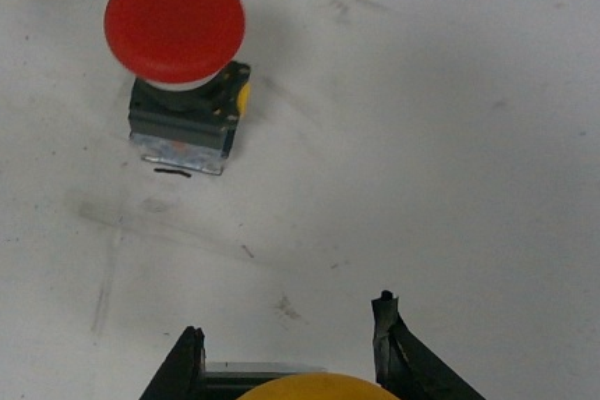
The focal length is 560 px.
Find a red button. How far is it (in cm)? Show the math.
Position in the image: (175, 17)
Opposite edges: (105, 22), (244, 22)
Span in the image = 244 - 105 = 139 px
Actual span ≈ 3.8 cm
Distance = focal length * actual span / span in the image = 560 * 3.8 / 139 = 15.3 cm
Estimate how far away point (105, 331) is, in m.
0.20
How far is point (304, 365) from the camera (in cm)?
19.3
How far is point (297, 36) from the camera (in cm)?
23.5
